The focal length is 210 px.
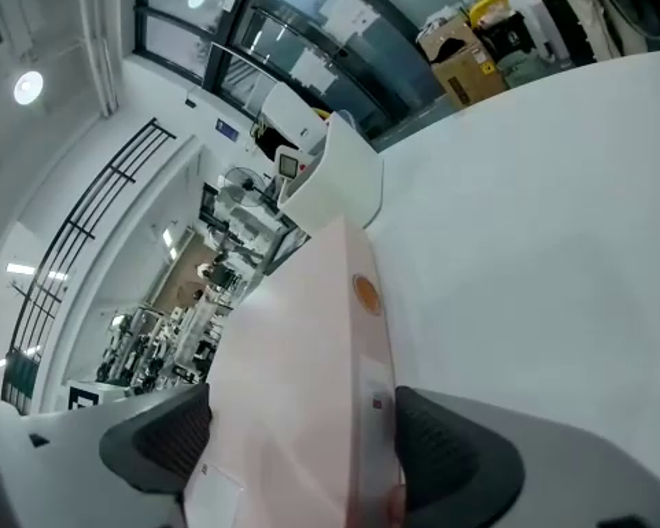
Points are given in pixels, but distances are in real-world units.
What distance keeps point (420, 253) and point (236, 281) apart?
6.438m

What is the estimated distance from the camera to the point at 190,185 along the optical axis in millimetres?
4486

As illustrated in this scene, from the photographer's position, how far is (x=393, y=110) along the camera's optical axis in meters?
2.409

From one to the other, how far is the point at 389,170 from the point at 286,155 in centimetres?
14.4

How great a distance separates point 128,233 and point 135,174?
127.3cm

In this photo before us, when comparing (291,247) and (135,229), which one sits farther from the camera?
(135,229)

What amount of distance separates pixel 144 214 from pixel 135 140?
176.9cm

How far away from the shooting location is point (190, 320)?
1.752 meters

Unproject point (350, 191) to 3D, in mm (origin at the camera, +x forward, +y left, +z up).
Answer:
(221, -23, 78)

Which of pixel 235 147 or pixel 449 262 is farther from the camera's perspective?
pixel 235 147

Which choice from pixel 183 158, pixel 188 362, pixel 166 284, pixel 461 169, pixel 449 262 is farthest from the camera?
pixel 166 284

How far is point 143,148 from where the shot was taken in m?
2.904

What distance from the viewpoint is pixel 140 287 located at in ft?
13.120

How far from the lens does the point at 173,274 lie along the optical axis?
4660mm

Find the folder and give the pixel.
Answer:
(297, 358)

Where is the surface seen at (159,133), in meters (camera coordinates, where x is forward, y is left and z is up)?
(3.104, 3.360, 2.848)

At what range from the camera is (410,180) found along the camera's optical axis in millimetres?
229

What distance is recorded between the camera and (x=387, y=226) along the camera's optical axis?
216 mm
